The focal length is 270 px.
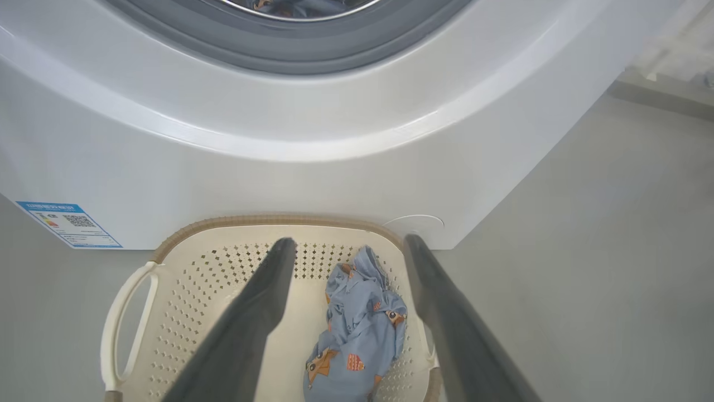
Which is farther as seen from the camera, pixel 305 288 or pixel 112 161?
pixel 305 288

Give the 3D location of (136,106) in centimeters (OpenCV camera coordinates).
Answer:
(-18.1, -7.3, 21.7)

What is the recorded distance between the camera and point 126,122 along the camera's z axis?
21.5 cm

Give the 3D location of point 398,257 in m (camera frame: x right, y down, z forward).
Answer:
(0.051, 0.077, 0.334)

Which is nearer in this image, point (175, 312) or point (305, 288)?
point (175, 312)

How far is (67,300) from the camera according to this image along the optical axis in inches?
13.28

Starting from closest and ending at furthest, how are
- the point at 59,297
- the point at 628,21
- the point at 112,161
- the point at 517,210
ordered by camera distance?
the point at 628,21
the point at 112,161
the point at 59,297
the point at 517,210

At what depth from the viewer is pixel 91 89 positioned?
0.652 feet

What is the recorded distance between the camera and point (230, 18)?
215mm

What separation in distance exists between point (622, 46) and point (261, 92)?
29.4 cm

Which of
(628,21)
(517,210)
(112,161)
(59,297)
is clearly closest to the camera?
(628,21)

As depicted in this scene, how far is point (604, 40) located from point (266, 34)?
0.862 ft

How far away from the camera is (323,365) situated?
1.021 feet

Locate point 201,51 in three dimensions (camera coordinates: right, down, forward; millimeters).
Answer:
(-115, -107, 197)

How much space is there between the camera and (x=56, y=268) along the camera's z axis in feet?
1.167

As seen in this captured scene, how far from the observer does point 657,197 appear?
0.723m

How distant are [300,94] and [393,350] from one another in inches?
11.46

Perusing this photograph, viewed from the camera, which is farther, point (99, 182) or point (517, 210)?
point (517, 210)

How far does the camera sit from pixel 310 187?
305 millimetres

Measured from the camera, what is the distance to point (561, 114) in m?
0.256

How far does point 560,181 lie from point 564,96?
1.858ft

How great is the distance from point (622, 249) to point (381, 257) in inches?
23.33

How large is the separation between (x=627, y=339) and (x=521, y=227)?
0.813 feet
